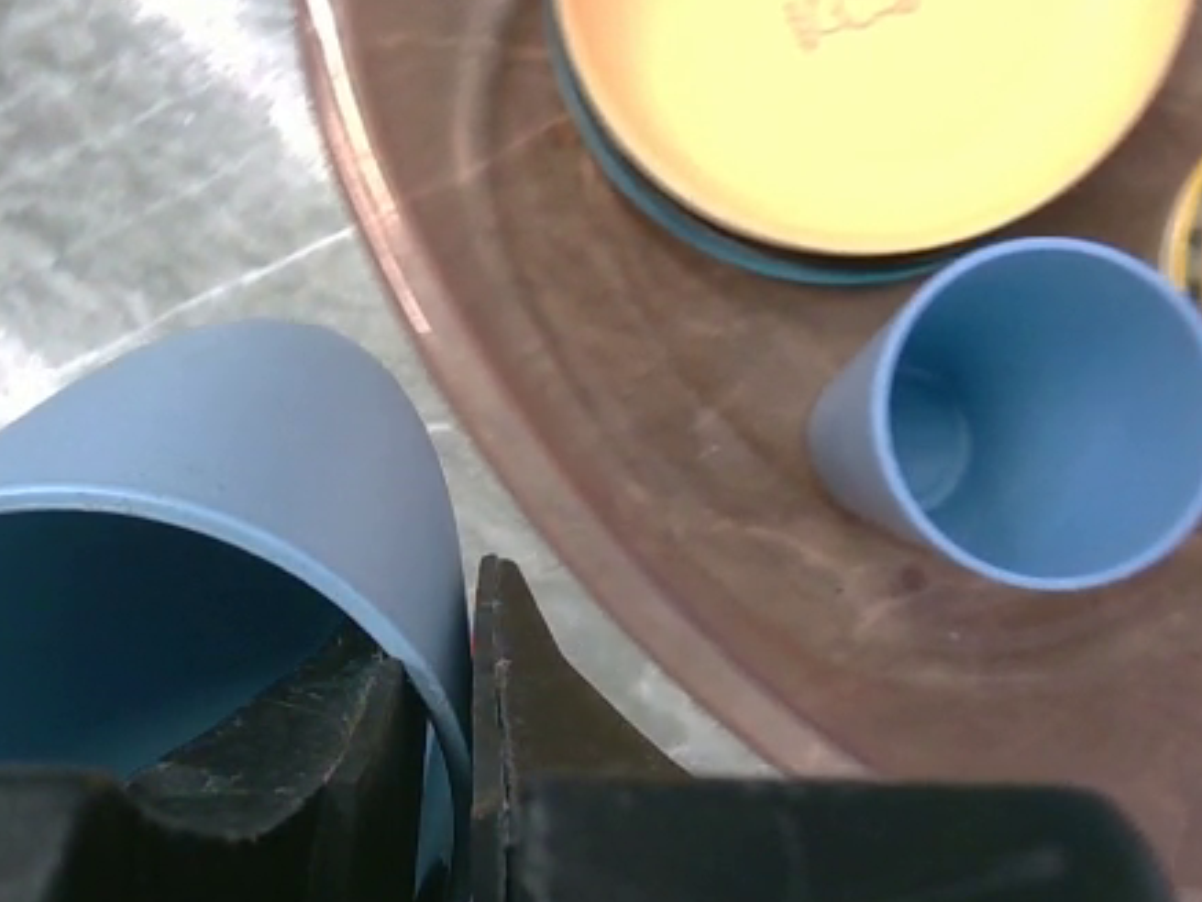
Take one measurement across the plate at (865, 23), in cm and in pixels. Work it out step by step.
Physical size ~ 19.1 cm
Opposite edges: (565, 26), (1184, 26)
Apparent size = 1184 - 565 = 619 px
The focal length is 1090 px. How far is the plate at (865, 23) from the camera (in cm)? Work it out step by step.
Depth = focal length * physical size / apparent size = 1090 * 19.1 / 619 = 33.6 cm
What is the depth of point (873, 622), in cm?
39.6
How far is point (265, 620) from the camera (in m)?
0.189
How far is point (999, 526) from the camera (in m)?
0.340
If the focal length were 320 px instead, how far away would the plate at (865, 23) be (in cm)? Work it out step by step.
Depth = focal length * physical size / apparent size = 320 * 19.1 / 619 = 9.9 cm
